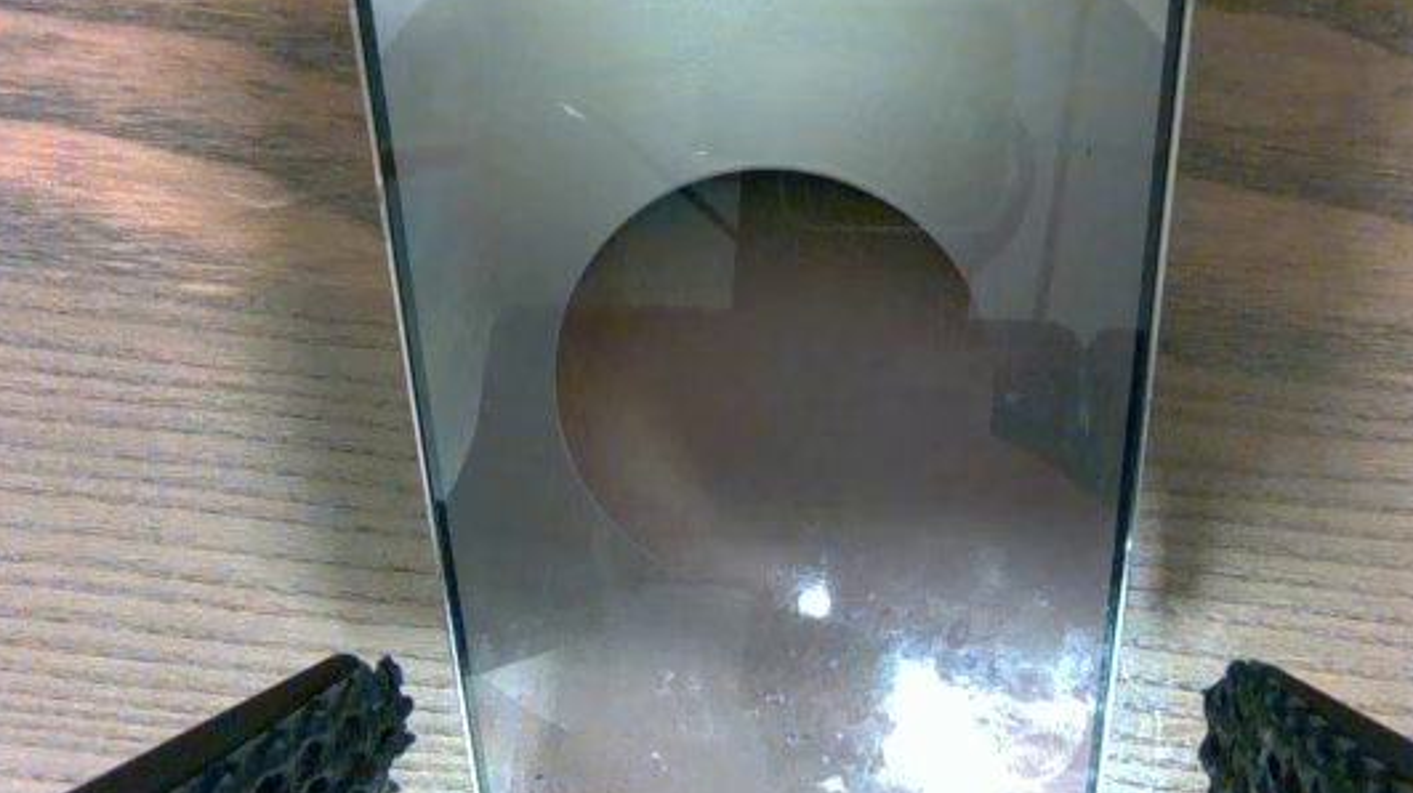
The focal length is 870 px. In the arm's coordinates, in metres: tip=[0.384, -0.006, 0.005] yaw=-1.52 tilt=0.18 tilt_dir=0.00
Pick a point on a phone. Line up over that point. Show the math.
Phone: at (786, 459)
Going straight down, the gripper lands at: (796, 674)
Gap right in the image ≈ -0.001 m
Gap up in the image ≈ 0.026 m
Image right, in the arm's axes = (cos(yaw), sin(yaw)) = (cos(-1.52), sin(-1.52)) = (0.051, -0.999)
Image up, in the arm's axes = (-sin(yaw), cos(yaw)) = (0.999, 0.051)
Move = gap right × image right + gap up × image up = -0.001 × (0.051, -0.999) + 0.026 × (0.999, 0.051) = (0.026, 0.002) m
Target = tip + move = (0.384, -0.006) + (0.026, 0.002) = (0.410, -0.004) m
Length of the move = √(0.026² + 0.002²) = 0.026 m
Lined up already (within 0.02 m)? 0.026 ≥ 0.02, so no
